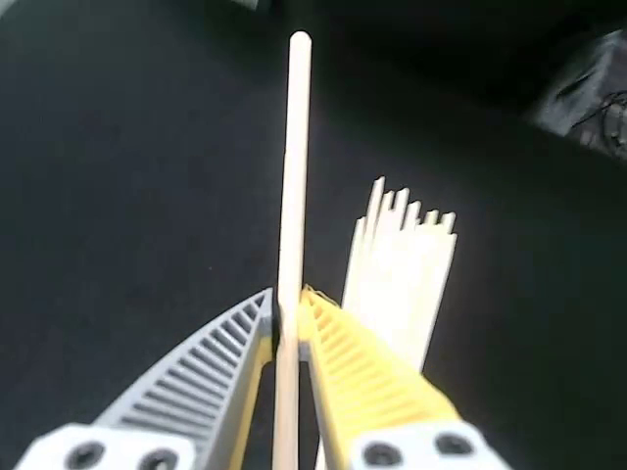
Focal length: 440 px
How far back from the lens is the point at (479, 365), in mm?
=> Maybe 300 mm.
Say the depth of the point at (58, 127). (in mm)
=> It's roughly 348 mm from the lens.
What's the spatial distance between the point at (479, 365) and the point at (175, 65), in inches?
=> About 12.8 in.
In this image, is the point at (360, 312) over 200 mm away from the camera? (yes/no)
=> yes
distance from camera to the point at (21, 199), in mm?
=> I'd say 329 mm.
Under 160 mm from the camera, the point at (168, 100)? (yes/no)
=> no
